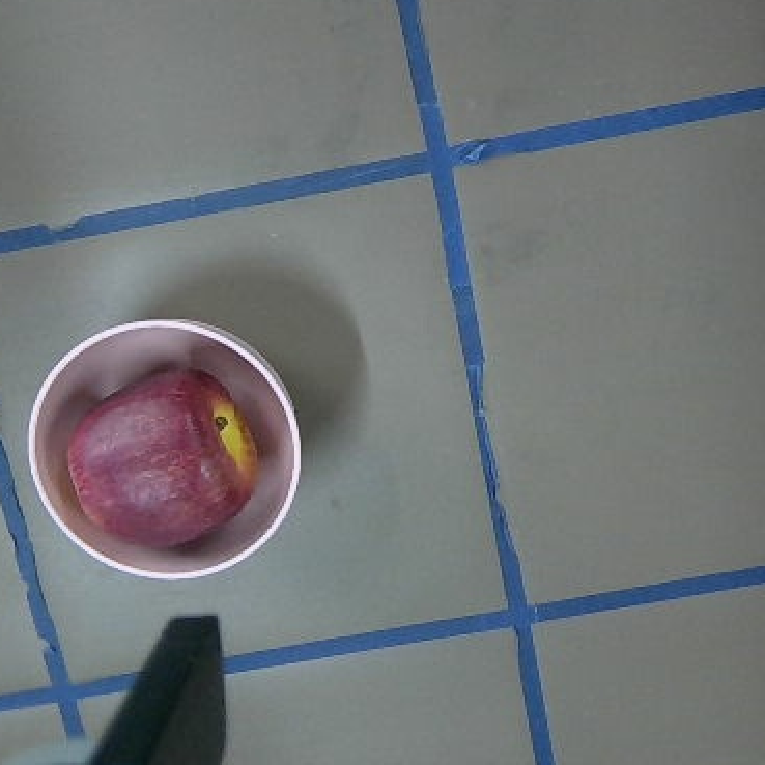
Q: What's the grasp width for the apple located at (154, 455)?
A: 8.1 cm
